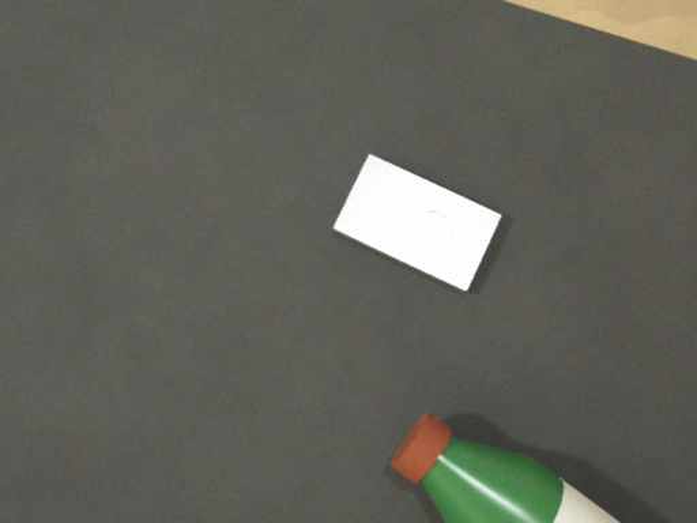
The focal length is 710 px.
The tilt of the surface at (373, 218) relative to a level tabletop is 0 deg.
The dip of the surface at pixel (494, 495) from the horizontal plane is 25 deg.
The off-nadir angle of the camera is 7 deg.
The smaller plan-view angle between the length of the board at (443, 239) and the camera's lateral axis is 26 deg.
